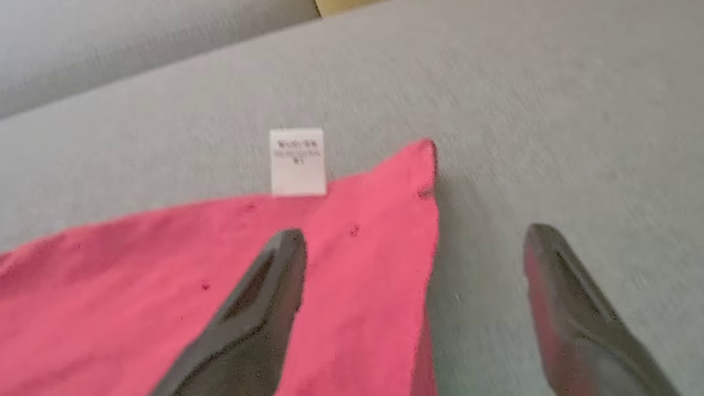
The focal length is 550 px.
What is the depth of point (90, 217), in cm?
29.0
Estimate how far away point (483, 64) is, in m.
0.336
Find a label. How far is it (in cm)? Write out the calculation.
Location: (295, 143)
Endpoints: (296, 129), (299, 196)
Span in the image = √((299 − 296)² + (196 − 129)²) = 67 px
Physical span ≈ 3.2 cm
Distance = focal length × physical span ÷ span in the image = 550 × 3.2 ÷ 67 = 26.3 cm
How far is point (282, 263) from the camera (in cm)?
9.6
